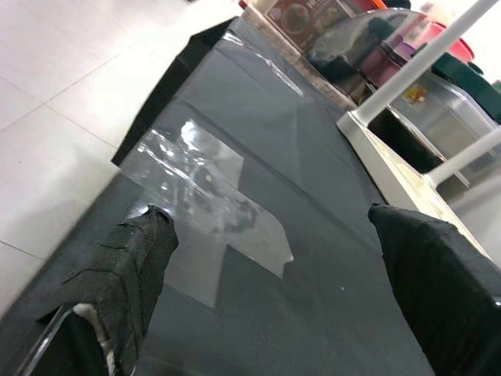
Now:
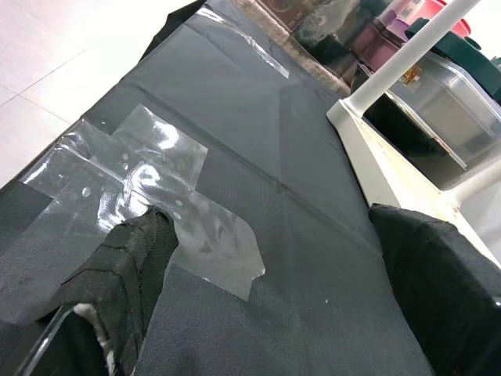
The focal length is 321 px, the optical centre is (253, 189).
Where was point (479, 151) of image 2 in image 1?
[481, 170]
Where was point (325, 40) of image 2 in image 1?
[334, 61]
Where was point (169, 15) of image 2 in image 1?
[191, 37]
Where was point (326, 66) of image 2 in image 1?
[334, 85]
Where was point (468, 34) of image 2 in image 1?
[471, 59]
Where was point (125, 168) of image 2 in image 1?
[187, 169]
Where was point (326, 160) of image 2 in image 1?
[338, 172]
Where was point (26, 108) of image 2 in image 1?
[51, 117]
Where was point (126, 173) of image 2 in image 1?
[188, 173]
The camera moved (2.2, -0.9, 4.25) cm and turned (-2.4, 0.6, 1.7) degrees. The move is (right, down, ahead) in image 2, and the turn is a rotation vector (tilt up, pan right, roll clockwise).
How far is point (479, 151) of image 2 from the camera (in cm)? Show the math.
Same point in image 1: (481, 170)
Lens distortion: small
Corrected for the turn = (481, 170) rotated by (2.4, -0.6, -1.7) degrees = (476, 150)
Shift in x = 476 − 479 = -3 px, too small to triangulate
Estimated depth ≈ 90.1 cm
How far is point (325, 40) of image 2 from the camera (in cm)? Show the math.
Same point in image 1: (334, 61)
Lens distortion: small
Corrected for the turn = (334, 61) rotated by (2.4, -0.6, -1.7) degrees = (328, 43)
Shift in x = 328 − 325 = 3 px, too small to triangulate
Estimated depth ≈ 105.4 cm
